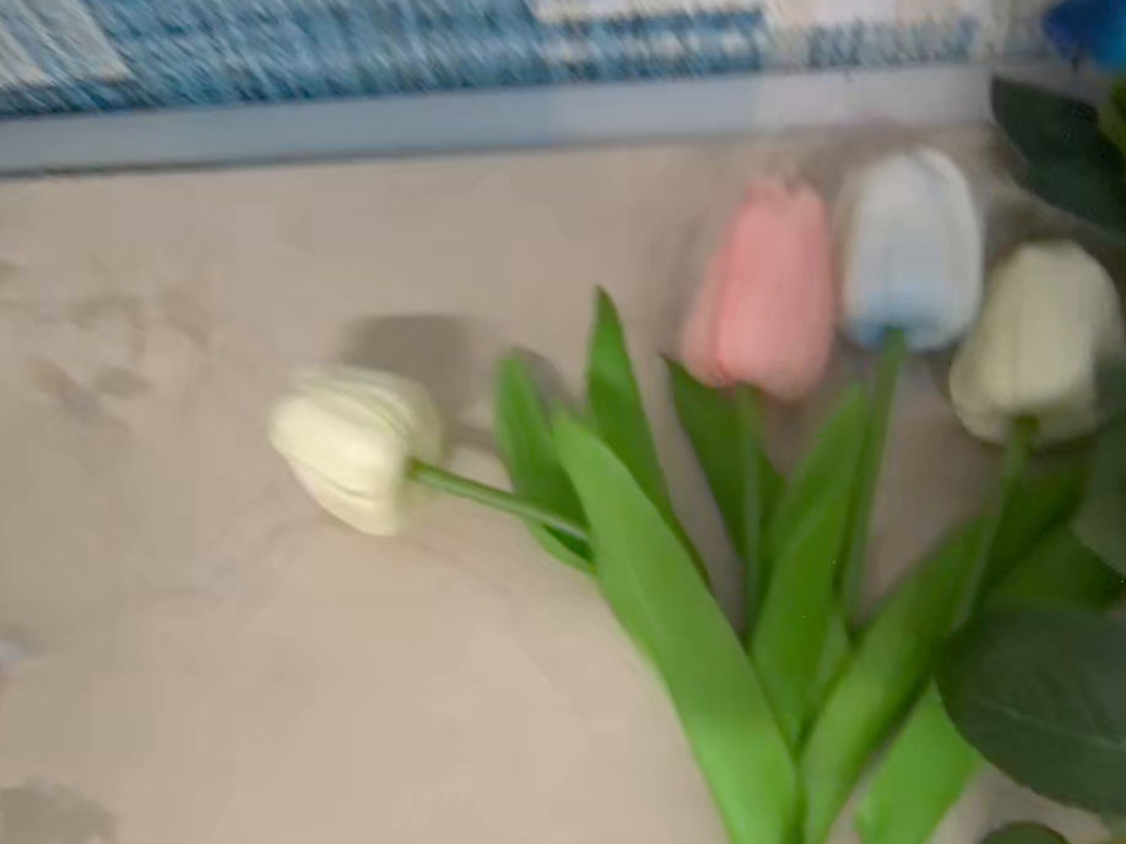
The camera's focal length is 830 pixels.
Q1. Can you estimate how wide the white tulip at pixel (357, 443) actually is?
A1. Maybe 4 cm.

